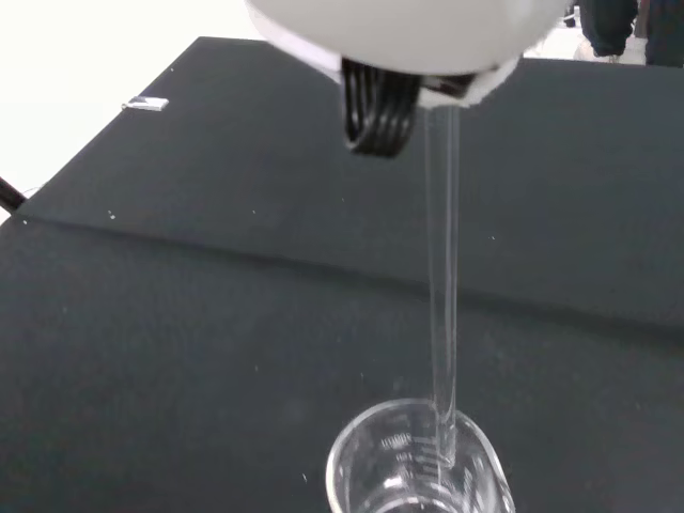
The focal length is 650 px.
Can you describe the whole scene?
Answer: A white gripper with a black ribbed part holds a clear rod over a dark table. The lower end of the rod is inside a clear beaker with markings on its side. A small shiny piece lies near the table's left edge, and the background beyond the table is bright white.
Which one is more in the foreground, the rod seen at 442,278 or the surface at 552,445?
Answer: surface at 552,445
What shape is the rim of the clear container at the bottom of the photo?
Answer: Round, like a circle
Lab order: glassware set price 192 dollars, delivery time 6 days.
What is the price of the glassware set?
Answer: 192 dollars
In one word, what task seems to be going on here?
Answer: Stirring
